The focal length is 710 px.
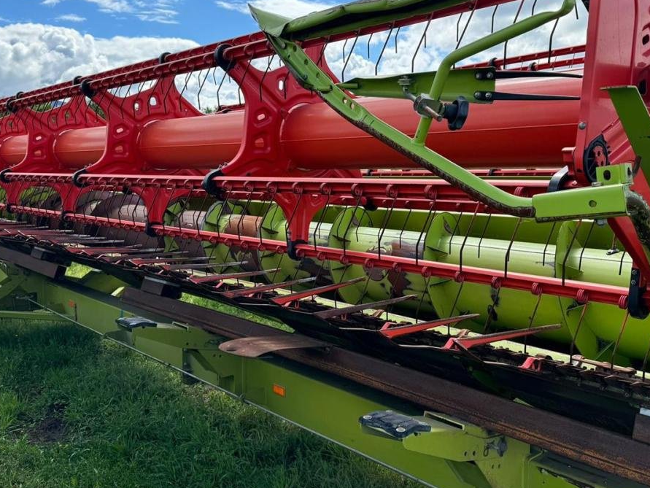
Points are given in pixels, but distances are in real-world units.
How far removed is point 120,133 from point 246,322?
2085mm

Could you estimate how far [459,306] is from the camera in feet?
10.9

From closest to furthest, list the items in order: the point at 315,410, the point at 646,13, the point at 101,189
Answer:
the point at 646,13
the point at 315,410
the point at 101,189

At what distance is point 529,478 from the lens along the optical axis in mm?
2525

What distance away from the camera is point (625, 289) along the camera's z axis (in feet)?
6.97

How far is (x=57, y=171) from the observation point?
658 centimetres

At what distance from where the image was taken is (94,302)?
5194mm

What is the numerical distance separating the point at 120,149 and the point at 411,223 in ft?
7.99

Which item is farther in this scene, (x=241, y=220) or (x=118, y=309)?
(x=118, y=309)

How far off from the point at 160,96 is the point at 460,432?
3.80 metres

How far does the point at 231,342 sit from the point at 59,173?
3259mm

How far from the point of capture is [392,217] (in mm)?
3916

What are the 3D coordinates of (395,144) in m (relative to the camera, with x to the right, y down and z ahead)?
(0.20, -0.28, 2.00)

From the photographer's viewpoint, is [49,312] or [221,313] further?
[49,312]

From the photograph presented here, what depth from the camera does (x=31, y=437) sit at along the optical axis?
503 cm

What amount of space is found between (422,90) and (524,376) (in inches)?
52.0

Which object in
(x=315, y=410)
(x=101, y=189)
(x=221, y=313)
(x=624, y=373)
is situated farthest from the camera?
(x=101, y=189)

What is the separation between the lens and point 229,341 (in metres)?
3.57

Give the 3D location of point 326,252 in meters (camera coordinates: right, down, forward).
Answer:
(0.01, 0.03, 3.11)

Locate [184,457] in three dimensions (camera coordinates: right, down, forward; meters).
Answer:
(-0.89, 1.35, 4.55)

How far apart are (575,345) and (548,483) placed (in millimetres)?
652

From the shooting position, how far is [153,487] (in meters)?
4.21

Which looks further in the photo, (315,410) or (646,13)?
(315,410)
